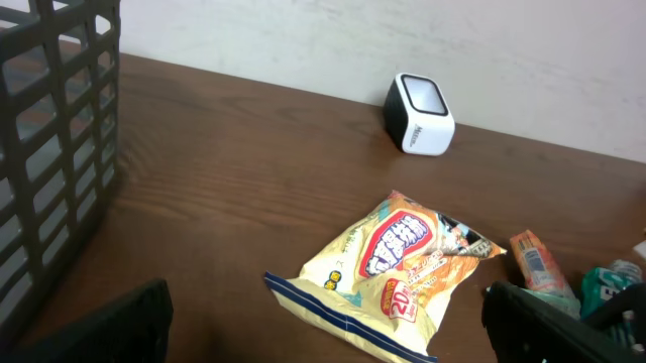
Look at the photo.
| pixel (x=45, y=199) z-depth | 0.173 metres |
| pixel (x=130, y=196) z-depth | 0.308 metres |
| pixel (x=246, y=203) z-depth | 0.342 metres |
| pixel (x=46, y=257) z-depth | 0.193 metres |
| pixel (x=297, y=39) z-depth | 0.545 metres |
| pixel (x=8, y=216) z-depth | 0.147 metres |
